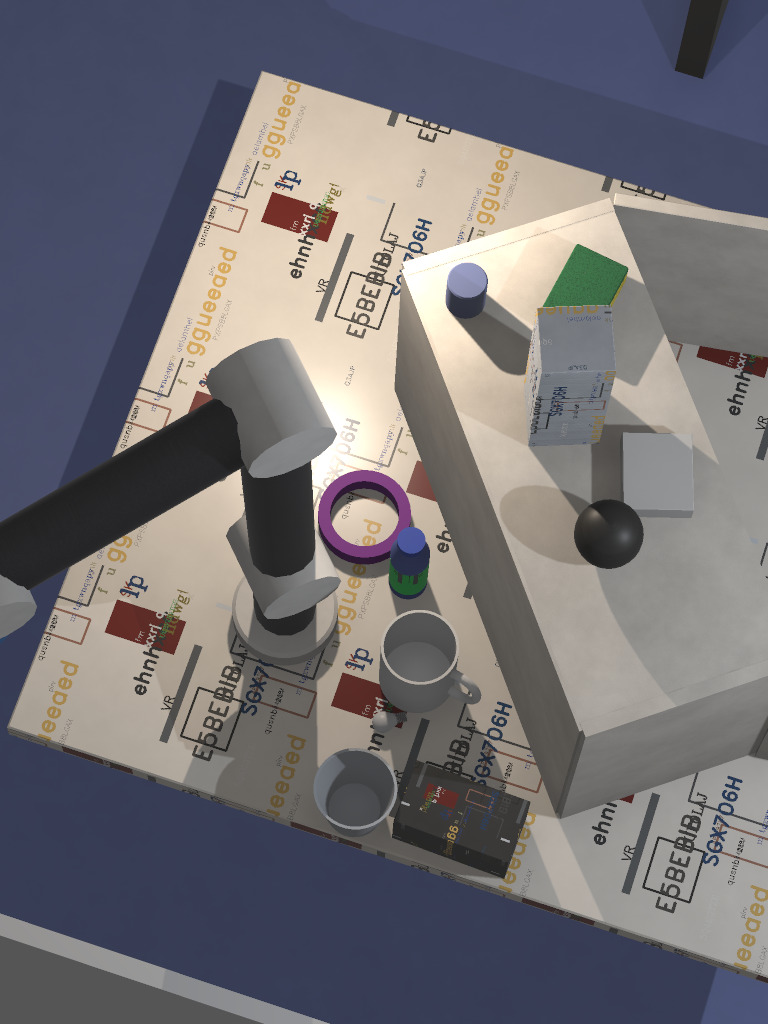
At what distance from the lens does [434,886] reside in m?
3.90

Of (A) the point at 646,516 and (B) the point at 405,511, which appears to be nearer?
(A) the point at 646,516

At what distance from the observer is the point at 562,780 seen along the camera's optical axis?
124.27 inches

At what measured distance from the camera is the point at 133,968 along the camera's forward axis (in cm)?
293.6

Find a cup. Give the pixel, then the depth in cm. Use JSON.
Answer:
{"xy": [355, 791], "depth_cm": 327.1}

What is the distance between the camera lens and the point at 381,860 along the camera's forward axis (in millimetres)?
3912

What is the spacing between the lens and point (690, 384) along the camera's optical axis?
135.54 inches

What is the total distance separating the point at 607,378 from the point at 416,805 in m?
0.55

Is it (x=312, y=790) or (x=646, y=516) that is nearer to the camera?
(x=646, y=516)

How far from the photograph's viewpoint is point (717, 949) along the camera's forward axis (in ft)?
10.58

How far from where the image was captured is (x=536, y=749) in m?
3.26

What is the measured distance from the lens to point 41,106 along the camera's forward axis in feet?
14.00

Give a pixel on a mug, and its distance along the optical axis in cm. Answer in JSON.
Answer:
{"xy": [422, 663], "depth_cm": 332.1}

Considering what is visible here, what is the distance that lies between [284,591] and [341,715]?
0.25 metres

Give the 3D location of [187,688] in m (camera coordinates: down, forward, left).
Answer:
(0.191, 3.310, 0.213)

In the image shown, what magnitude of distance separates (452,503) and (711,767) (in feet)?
1.30

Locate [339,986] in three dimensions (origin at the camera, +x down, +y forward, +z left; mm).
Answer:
(598, 3856, 56)

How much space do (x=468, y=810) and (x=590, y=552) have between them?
1.200 ft
